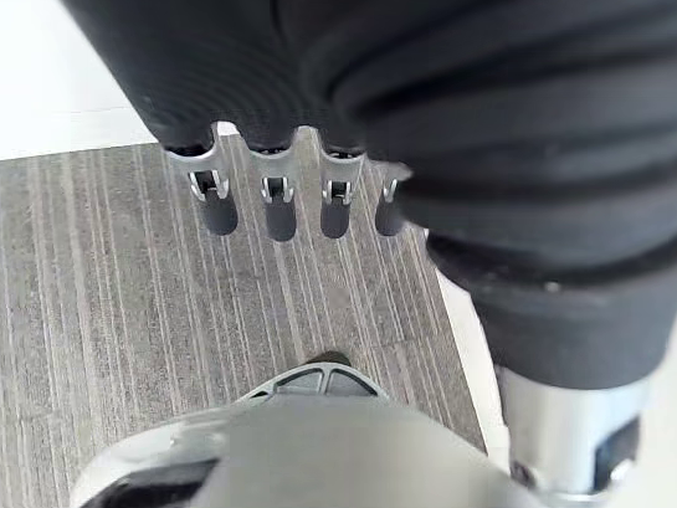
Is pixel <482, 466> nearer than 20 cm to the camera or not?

yep

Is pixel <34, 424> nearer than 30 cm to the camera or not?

nope

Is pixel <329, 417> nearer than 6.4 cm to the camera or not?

nope

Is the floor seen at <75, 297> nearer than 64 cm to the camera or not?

yep

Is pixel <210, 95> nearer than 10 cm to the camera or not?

yep

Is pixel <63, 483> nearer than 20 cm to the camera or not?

nope

